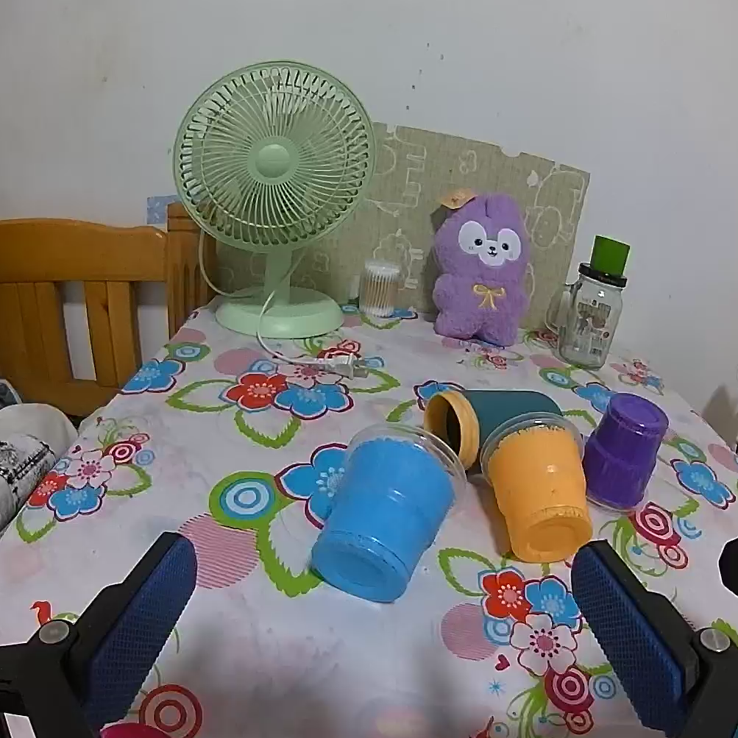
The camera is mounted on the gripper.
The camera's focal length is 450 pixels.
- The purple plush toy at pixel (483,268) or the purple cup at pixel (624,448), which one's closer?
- Pretty sure it's the purple cup.
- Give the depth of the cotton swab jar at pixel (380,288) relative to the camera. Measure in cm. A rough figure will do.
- Around 64 cm.
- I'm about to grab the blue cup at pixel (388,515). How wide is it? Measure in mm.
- Close to 59 mm.
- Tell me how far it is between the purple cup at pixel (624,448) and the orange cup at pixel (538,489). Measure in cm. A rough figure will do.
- Approximately 10 cm.
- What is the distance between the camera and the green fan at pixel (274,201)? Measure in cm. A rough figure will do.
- That's 42 cm.
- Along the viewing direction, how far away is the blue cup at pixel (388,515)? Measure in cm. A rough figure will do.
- Roughly 22 cm.
